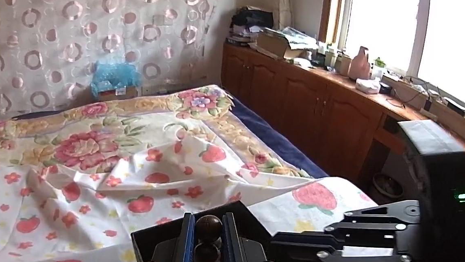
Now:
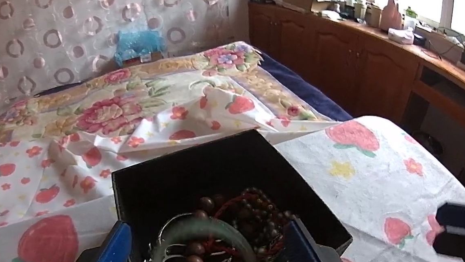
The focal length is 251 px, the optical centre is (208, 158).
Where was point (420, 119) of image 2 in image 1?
[381, 164]
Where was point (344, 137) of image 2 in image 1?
[308, 198]
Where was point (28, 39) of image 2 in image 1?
[9, 56]
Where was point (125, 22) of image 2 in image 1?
[104, 53]
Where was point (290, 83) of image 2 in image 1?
[258, 130]
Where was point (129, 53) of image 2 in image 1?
[105, 85]
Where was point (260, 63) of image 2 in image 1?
[231, 109]
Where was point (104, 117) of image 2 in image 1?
[81, 152]
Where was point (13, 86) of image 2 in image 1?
out of view
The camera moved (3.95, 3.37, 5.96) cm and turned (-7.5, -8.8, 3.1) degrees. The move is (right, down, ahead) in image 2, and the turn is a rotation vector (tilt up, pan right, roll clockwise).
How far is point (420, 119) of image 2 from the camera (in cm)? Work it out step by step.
In image 1: (381, 164)
Lens distortion: too large to triangulate
Estimated depth ≈ 112.3 cm
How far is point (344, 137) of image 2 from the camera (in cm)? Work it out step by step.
In image 1: (308, 198)
Lens distortion: too large to triangulate
Estimated depth ≈ 29.3 cm
